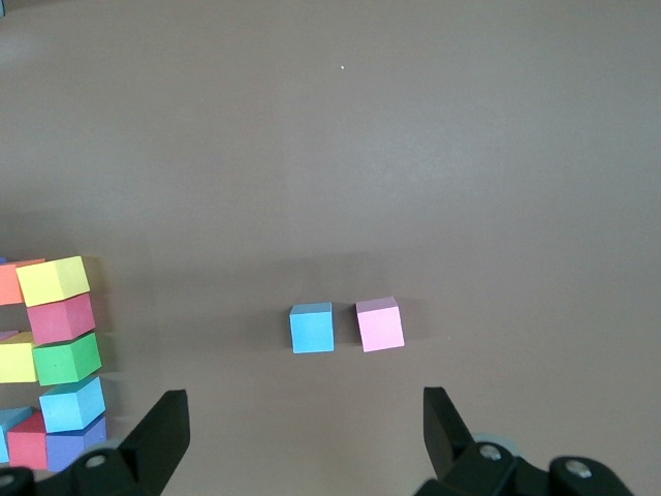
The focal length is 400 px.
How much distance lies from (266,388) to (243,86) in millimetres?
483

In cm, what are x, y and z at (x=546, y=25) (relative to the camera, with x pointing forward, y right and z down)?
(57.6, 31.1, -32.6)

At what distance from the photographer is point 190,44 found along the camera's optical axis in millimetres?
600

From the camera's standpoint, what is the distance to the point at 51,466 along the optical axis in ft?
2.035

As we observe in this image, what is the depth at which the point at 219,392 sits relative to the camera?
0.668 m

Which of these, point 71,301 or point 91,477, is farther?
point 71,301

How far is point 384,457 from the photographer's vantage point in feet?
2.203

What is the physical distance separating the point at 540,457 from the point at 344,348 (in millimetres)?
376

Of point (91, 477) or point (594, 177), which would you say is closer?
point (91, 477)

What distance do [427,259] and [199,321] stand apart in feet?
1.249

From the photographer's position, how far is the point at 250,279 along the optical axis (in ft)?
2.106

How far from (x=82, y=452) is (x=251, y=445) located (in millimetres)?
260

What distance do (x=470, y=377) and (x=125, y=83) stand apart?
716 millimetres

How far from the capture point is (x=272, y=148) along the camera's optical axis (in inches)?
24.21

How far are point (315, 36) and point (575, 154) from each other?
42.9 centimetres

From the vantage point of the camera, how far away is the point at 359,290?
2.092 feet

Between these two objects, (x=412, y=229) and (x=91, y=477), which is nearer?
(x=91, y=477)

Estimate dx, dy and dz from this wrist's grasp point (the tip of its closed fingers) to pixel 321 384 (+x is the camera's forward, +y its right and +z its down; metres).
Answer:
(0.495, -0.008, 0.164)

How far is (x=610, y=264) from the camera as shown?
24.22 inches

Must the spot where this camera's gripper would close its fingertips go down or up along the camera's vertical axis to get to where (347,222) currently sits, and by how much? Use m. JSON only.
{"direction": "up", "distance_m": 0.102}

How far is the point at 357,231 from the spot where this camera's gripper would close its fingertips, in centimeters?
47.3

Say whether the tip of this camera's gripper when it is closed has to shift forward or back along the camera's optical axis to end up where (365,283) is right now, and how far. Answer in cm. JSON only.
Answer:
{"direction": "forward", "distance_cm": 47.2}

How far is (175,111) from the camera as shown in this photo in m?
0.613

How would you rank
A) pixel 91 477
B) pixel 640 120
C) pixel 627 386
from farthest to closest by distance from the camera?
pixel 627 386 → pixel 640 120 → pixel 91 477

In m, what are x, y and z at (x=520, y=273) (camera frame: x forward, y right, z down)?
(0.623, 0.293, 0.037)

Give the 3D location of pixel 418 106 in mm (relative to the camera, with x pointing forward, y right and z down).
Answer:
(598, 129, -214)

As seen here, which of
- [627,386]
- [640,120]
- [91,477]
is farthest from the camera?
[627,386]
